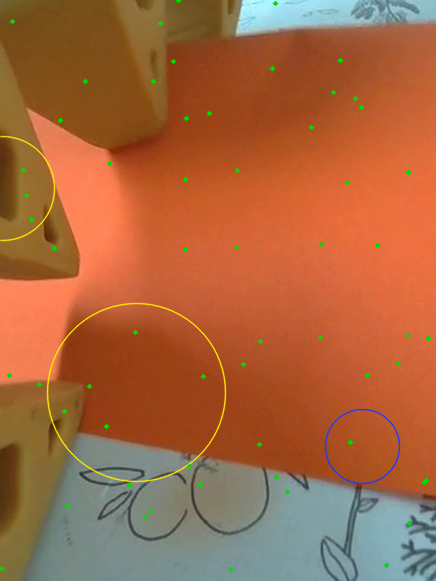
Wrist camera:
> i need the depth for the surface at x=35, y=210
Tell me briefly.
Somewhere near 77 mm.
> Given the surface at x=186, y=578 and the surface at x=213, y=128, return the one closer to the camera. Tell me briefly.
That would be the surface at x=186, y=578.
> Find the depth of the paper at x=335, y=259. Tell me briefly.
92 mm, roughly.
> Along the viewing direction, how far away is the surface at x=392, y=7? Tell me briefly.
Roughly 177 mm from the viewpoint.
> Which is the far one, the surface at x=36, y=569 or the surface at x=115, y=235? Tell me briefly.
The farther one is the surface at x=115, y=235.
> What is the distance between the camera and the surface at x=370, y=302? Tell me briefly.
The surface at x=370, y=302 sits about 85 mm away.
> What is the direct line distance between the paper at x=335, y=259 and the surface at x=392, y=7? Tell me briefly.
Close to 126 mm.
